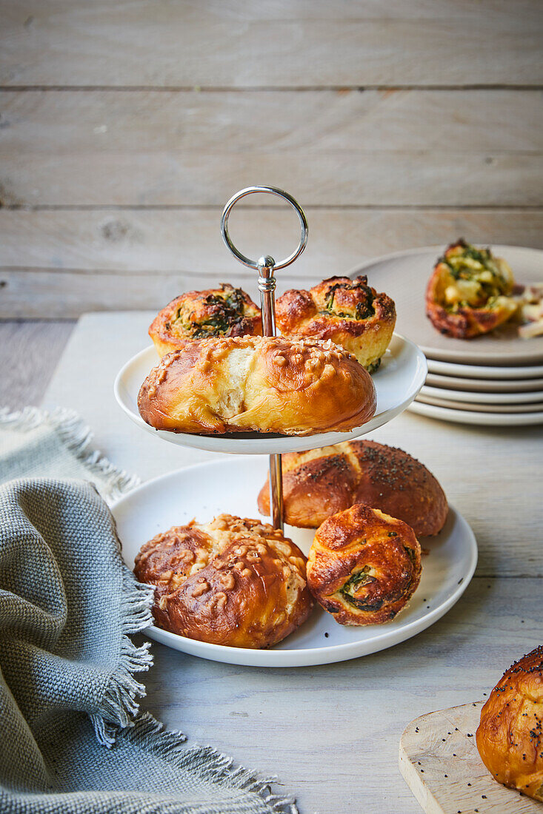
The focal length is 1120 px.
The width of the chrome ring handle at <266, 258> is 56 mm.
The spinach filled swirl bun at <363, 564> has a depth from the camera of 727 mm.
The range from the camera to the chrome ring handle at <266, 258> is 724 mm.
